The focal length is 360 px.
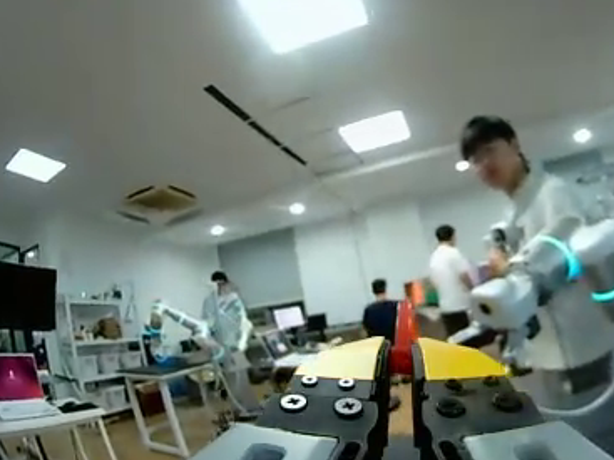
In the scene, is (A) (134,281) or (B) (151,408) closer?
(B) (151,408)

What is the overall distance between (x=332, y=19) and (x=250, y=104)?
1.032 metres

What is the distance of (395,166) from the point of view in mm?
4074

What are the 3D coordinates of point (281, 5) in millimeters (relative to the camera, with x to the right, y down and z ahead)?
(-204, -1162, 1621)

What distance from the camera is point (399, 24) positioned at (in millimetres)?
1876

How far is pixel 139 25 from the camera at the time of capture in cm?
160.2

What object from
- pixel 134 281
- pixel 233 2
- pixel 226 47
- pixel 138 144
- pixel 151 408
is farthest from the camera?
pixel 134 281

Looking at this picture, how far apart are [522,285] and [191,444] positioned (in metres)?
3.407

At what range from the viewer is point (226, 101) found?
2473 mm

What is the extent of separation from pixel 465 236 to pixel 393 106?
2640mm

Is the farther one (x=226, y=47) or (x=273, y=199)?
(x=273, y=199)

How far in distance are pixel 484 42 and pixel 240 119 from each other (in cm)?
199.5

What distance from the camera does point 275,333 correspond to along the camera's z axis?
8.917 ft

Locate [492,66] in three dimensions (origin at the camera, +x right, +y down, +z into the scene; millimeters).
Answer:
(1444, -1325, 2341)

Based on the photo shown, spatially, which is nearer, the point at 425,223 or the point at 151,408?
the point at 151,408

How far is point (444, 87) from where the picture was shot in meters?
2.635

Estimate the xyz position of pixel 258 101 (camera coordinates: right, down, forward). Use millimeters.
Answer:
(-404, -951, 2566)

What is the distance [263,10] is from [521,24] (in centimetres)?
175.7

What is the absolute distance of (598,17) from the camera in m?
1.618

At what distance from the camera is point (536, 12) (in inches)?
66.47

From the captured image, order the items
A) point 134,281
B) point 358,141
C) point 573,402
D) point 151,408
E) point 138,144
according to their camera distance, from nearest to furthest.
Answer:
point 573,402 < point 138,144 < point 358,141 < point 151,408 < point 134,281

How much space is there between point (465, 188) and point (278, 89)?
3459 mm

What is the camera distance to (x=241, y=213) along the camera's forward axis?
4.919 meters
